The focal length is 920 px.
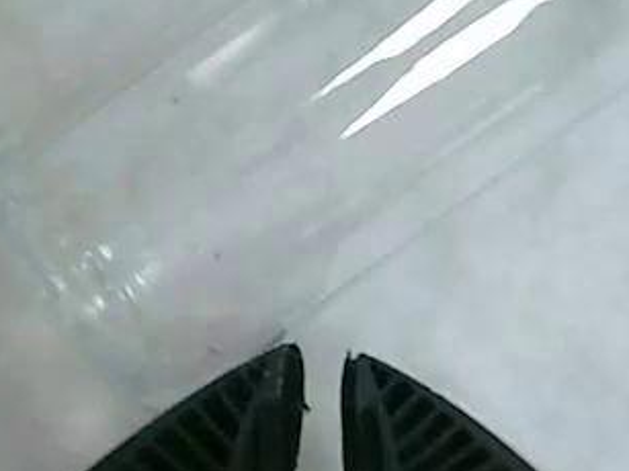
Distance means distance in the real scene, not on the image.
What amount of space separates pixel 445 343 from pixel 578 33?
54mm

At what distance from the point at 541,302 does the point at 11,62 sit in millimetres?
94

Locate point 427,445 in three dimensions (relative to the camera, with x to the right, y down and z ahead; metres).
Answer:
(0.014, 0.026, 0.114)

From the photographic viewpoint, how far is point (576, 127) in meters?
0.145

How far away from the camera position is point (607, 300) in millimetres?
142

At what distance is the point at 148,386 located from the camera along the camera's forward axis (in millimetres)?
148

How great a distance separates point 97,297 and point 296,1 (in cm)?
5.8

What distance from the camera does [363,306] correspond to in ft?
0.478

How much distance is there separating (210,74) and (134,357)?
0.047m

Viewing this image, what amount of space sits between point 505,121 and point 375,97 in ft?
0.069

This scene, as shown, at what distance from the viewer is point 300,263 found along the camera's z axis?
147mm

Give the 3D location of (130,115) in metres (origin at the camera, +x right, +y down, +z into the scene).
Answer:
(-0.030, -0.019, 0.151)

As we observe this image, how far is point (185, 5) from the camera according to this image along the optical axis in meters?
0.152

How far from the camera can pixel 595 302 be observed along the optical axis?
5.61 inches

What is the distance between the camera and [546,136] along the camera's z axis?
14.6 centimetres

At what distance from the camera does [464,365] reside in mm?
144

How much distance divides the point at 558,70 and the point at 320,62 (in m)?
0.038

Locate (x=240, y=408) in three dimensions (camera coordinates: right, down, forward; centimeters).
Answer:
(-1.0, 2.3, 12.3)
